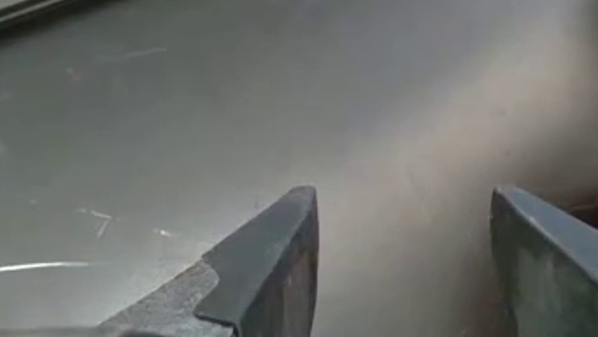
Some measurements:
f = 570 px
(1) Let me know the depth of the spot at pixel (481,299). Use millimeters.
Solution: ~304 mm
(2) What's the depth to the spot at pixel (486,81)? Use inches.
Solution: ~14.4 in
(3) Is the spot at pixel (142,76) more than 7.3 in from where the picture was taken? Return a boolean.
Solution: true
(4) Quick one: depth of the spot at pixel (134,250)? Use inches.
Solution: ~11.3 in
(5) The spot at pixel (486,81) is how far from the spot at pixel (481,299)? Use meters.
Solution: ~0.144 m
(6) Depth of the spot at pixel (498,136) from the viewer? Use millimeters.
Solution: ~350 mm
